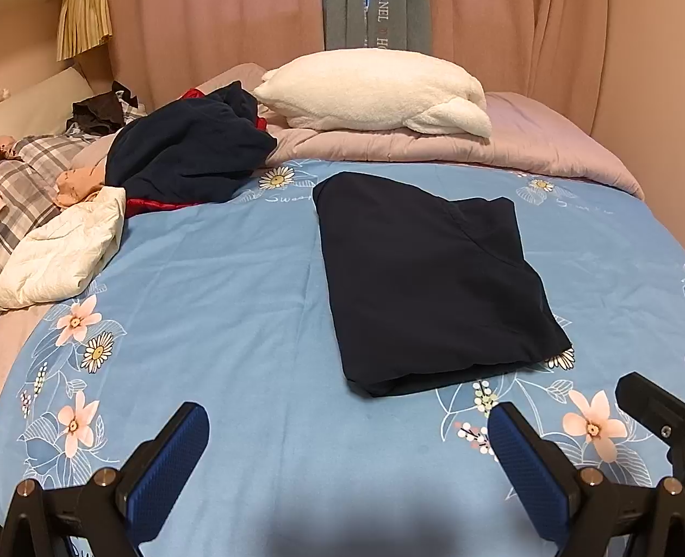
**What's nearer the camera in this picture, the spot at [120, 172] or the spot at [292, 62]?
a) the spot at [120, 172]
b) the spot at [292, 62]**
a

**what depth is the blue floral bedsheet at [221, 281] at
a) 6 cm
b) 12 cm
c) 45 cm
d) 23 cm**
c

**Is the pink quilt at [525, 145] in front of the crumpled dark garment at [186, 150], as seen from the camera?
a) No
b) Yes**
a

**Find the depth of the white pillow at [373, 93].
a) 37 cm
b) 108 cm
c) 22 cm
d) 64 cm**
d

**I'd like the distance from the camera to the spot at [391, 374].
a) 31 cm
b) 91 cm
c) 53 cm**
a

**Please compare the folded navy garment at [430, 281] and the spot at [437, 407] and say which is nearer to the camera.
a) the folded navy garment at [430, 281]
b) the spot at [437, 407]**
b

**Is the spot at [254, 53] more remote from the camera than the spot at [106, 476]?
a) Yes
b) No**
a

